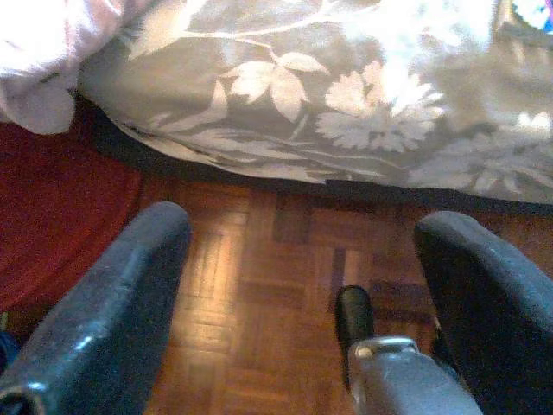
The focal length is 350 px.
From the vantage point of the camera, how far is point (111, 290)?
6.0 cm

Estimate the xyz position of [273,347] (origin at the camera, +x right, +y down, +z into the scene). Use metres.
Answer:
(-0.009, 0.272, 0.674)

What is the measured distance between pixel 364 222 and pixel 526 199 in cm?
29.2

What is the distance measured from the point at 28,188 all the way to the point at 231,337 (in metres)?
0.432

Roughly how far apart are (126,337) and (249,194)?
2.120ft

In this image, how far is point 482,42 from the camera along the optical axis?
277 mm

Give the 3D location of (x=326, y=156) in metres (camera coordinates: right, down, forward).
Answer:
(0.052, -0.056, 0.381)

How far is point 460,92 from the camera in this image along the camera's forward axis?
0.293 meters

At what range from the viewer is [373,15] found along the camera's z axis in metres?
0.279

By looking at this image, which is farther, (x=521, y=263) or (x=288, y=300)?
(x=288, y=300)

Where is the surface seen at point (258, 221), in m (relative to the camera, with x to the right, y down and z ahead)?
(-0.039, 0.029, 0.697)

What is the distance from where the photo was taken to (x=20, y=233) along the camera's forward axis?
456mm

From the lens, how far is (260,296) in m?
0.683

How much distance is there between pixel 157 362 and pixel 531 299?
7.5cm

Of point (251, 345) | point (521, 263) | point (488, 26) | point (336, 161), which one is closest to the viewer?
point (521, 263)

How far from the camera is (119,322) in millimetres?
58

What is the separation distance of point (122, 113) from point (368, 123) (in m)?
0.245

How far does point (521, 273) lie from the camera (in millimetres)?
65

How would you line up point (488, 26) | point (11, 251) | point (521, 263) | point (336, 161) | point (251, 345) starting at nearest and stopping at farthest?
1. point (521, 263)
2. point (488, 26)
3. point (336, 161)
4. point (11, 251)
5. point (251, 345)

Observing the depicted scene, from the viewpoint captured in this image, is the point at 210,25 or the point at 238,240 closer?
the point at 210,25

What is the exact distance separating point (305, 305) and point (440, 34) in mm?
525

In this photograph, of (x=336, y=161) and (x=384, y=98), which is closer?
(x=384, y=98)

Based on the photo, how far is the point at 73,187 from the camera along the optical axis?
20.21 inches
